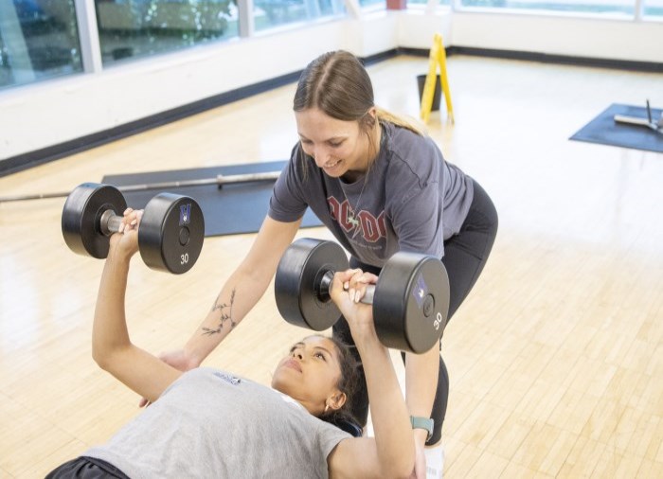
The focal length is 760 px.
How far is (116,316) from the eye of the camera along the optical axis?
5.07 feet

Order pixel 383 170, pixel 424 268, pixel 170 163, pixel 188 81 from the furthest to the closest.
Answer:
pixel 188 81 → pixel 170 163 → pixel 383 170 → pixel 424 268

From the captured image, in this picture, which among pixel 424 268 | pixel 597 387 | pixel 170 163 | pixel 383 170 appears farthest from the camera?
pixel 170 163

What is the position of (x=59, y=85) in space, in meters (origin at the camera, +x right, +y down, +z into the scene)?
(-1.63, -0.92, 4.54)

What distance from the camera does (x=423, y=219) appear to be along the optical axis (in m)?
1.43

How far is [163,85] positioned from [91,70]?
21.9 inches

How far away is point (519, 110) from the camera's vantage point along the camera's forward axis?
217 inches

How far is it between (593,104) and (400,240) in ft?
15.4

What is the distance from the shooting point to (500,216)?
3.63m

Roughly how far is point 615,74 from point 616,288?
430 centimetres

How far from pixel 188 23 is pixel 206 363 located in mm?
3829

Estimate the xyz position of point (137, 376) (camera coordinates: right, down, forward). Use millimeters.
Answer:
(-403, 285, 1575)

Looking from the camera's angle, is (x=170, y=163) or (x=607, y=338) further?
(x=170, y=163)

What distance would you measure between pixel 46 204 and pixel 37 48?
4.09 ft

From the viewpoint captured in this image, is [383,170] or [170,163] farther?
[170,163]

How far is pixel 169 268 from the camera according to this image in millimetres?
1495

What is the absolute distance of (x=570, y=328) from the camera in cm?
265

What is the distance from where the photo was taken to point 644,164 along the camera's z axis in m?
4.30

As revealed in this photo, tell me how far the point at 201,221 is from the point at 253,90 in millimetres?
4650

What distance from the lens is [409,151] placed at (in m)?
1.47

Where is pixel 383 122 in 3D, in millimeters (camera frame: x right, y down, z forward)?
(103, -234, 1518)

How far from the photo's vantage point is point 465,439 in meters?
2.09

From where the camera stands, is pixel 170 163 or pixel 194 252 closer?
pixel 194 252
